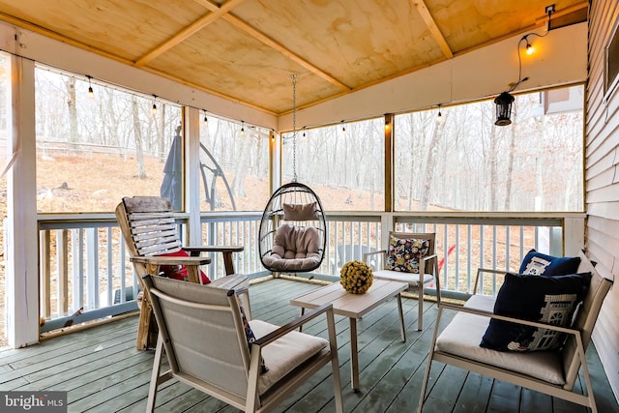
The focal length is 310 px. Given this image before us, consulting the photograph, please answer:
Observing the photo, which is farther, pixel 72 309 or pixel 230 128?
pixel 230 128

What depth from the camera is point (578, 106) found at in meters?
3.17

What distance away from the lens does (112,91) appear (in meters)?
3.34

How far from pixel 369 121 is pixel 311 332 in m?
3.00

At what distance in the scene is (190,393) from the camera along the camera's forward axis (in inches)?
77.1

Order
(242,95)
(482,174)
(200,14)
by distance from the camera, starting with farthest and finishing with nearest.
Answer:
(242,95) > (482,174) > (200,14)

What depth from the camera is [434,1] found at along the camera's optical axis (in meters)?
2.65

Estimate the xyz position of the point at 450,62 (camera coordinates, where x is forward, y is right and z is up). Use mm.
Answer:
(3633, 1649, 1688)

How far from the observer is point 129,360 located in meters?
2.38

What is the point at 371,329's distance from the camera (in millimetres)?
2961

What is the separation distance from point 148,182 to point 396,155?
314cm

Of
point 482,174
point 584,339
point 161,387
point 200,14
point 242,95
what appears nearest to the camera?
point 584,339

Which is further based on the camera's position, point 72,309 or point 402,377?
point 72,309

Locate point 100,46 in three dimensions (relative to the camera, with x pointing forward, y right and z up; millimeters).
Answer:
(2986, -2017, 1537)

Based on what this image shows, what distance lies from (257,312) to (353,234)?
74.7 inches

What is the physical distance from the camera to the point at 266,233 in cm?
458

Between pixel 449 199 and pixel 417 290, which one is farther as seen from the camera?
pixel 449 199

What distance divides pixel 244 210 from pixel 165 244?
192 centimetres

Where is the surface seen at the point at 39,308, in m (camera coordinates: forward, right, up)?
(2.71, -2.37, -0.89)

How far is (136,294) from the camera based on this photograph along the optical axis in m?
3.48

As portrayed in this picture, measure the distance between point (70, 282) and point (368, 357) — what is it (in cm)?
293

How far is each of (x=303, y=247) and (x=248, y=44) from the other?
2444 mm

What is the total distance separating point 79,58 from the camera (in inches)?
115
